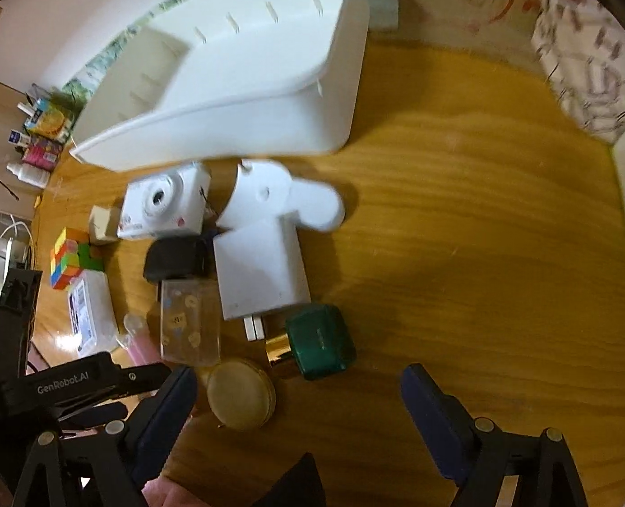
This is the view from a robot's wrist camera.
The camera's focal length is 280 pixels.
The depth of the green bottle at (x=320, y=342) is 136 millimeters.
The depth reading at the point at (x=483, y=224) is 159 millimeters.
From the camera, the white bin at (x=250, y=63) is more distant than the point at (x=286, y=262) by 96 millimeters.
